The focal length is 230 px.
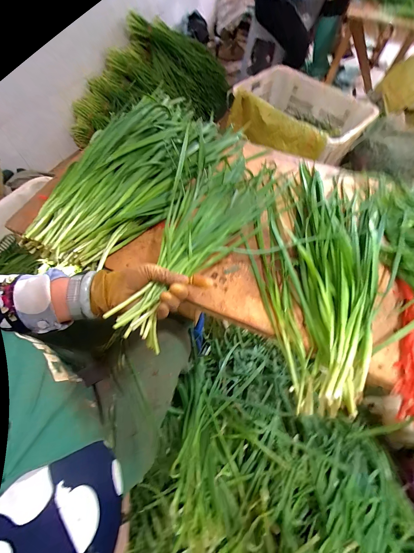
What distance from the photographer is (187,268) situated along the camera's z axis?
342 mm

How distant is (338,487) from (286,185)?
0.618m

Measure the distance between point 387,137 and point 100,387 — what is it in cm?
160.0

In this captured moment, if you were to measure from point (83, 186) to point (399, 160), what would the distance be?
144.1cm

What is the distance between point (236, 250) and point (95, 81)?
44.63 inches

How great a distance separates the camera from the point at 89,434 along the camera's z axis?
10.70 inches

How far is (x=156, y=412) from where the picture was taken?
414 millimetres

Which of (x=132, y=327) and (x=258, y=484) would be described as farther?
(x=258, y=484)

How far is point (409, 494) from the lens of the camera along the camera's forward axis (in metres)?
0.626

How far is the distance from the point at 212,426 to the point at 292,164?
60.1 cm

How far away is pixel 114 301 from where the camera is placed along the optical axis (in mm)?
317

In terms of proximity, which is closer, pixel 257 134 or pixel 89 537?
pixel 89 537

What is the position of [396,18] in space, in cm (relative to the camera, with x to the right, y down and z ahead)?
(102.1, -138.8, 121.8)

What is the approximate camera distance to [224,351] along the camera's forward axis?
26.14 inches

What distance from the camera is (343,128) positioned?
1.292 meters

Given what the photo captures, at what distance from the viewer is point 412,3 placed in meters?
1.155

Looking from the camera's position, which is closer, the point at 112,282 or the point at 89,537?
the point at 89,537

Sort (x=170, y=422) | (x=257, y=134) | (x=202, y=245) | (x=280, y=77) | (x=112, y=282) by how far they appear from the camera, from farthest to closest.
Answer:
(x=280, y=77) > (x=257, y=134) > (x=170, y=422) > (x=202, y=245) > (x=112, y=282)

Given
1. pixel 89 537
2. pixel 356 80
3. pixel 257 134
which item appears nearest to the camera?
pixel 89 537

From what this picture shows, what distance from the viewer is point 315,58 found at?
160.4 centimetres

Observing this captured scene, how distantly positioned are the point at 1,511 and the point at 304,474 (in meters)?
0.501

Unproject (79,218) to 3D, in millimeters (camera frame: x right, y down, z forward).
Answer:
(-213, -96, 377)

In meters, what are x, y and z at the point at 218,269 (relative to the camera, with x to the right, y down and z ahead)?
(0.021, -0.013, 0.404)
